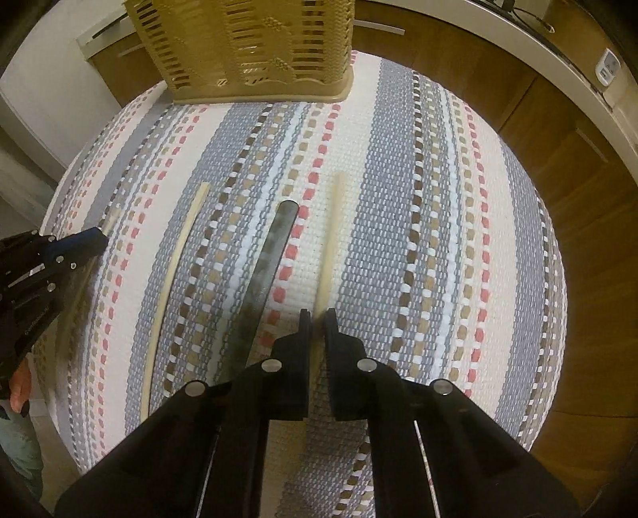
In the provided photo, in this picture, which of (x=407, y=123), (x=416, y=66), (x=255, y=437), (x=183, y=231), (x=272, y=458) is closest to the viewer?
(x=255, y=437)

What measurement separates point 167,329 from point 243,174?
116 mm

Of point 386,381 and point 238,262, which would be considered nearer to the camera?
point 386,381

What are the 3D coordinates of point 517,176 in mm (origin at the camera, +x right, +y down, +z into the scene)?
(176, -73, 154)

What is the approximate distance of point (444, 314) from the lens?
0.128 metres

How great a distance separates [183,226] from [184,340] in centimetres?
7.5

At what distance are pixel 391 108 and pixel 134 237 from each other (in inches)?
9.14

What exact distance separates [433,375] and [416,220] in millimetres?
95

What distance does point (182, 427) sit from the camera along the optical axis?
0.044 meters

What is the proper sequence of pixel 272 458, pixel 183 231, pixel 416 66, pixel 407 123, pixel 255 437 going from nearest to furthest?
pixel 255 437
pixel 272 458
pixel 183 231
pixel 407 123
pixel 416 66

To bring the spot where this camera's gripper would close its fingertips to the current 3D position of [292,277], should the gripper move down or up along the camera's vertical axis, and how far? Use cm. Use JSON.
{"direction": "up", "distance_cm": 2.6}

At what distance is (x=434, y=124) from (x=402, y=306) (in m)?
0.155

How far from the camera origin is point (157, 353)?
4.96 inches

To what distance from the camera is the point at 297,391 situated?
64mm

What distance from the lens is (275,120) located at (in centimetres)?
17.3

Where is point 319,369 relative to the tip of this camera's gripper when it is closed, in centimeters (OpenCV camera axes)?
(0.0, 2.3, -0.4)

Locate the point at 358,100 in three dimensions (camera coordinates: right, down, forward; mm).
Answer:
(35, -136, 177)

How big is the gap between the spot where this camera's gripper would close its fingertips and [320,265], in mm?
35

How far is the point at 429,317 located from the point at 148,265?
18.5 centimetres

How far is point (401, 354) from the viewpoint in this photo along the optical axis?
123 millimetres

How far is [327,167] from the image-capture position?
0.157m

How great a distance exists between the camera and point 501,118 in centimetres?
30.0

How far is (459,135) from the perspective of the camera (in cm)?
16.6

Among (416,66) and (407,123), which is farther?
(416,66)

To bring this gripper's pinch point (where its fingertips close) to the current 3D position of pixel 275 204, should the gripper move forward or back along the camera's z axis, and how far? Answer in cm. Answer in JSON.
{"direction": "forward", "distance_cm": 2.1}

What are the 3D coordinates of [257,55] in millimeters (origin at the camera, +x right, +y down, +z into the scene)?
(-46, -156, 136)
